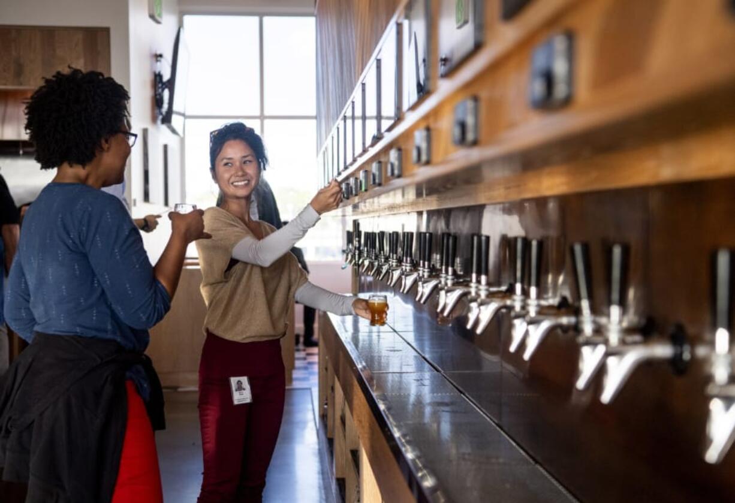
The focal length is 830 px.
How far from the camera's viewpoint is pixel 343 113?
13.2ft

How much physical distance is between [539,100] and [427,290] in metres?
1.25

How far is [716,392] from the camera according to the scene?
921mm

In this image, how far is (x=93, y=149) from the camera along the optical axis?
89.9 inches

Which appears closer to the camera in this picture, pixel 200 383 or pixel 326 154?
pixel 200 383

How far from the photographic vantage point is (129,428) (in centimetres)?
227

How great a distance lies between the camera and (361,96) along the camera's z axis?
10.4 feet

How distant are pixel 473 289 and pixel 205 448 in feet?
5.25

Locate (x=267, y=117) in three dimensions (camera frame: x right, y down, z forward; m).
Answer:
(-1.30, -1.74, 10.77)

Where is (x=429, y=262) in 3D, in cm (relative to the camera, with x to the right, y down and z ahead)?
(19, 3, 251)

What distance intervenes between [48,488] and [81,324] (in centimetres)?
43

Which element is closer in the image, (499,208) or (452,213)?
(499,208)

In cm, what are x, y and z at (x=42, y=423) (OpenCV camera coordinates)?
(-85, 45, 217)

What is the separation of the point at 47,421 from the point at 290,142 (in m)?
8.89

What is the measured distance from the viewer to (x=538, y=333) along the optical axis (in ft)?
4.48

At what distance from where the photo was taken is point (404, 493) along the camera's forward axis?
5.65 ft

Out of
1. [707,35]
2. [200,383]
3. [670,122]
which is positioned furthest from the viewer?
[200,383]

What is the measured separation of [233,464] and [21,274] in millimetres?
1092

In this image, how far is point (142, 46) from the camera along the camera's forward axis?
746 centimetres

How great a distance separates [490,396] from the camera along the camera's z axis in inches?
89.1

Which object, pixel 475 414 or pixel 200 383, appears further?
pixel 200 383

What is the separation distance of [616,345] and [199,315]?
6005mm

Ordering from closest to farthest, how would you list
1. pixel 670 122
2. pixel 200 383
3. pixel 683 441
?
pixel 670 122 < pixel 683 441 < pixel 200 383
